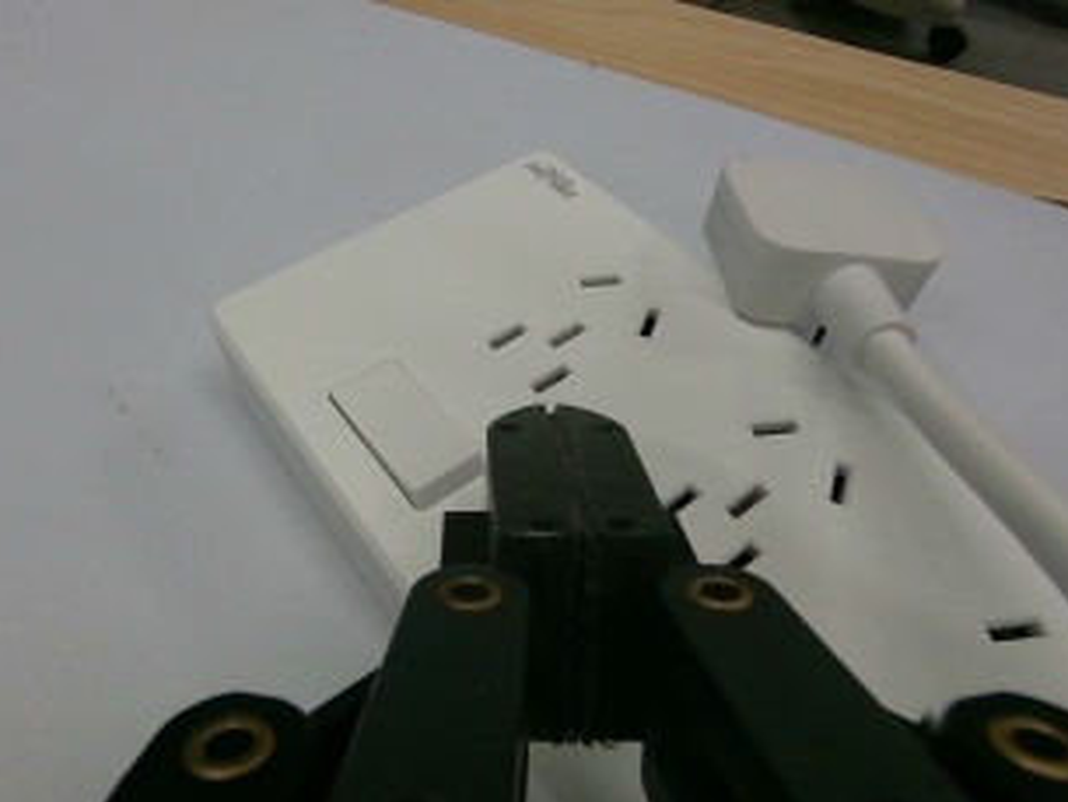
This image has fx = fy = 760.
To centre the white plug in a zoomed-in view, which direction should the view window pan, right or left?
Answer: right
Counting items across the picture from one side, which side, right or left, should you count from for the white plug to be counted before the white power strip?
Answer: right
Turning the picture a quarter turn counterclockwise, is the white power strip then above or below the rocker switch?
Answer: above
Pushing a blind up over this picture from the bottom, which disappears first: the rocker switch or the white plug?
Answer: the rocker switch
